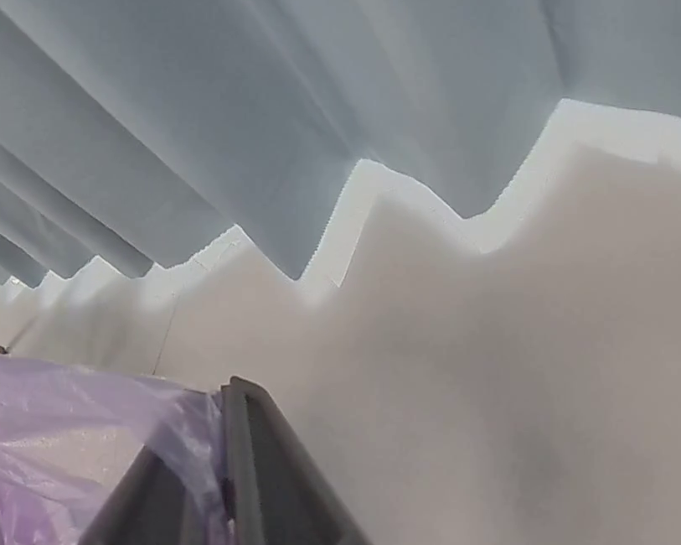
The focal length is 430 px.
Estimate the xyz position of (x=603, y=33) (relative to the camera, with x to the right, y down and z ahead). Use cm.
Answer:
(20.4, -15.8, 27.5)

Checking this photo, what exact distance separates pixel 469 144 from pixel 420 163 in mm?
58

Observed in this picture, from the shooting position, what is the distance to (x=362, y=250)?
41.5 cm

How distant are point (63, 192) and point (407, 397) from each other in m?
0.391

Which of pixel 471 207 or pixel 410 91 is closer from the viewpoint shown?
pixel 410 91

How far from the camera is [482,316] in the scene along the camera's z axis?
335 mm

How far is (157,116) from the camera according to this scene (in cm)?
26.2

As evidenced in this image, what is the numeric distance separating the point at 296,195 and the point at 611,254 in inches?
9.98

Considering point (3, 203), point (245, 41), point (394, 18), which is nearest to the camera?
point (394, 18)

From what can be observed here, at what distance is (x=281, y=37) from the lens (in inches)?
12.32

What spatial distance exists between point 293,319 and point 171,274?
0.219 m

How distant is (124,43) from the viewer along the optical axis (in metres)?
0.228

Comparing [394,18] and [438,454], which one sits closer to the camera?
[394,18]

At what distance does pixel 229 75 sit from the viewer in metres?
0.295

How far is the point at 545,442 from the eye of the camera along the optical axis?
0.914 ft

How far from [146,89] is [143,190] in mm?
202

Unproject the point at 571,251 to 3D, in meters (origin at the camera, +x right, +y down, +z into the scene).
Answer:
(0.173, -0.010, 0.320)

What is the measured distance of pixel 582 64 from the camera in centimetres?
31.5

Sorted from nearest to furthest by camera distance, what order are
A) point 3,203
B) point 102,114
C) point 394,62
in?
point 394,62 → point 102,114 → point 3,203

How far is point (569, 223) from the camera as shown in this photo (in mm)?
328

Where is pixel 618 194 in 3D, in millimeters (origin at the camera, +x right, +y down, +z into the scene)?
(216, -48, 315)

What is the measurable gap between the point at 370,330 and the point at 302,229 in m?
0.109

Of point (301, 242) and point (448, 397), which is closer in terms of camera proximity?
point (448, 397)
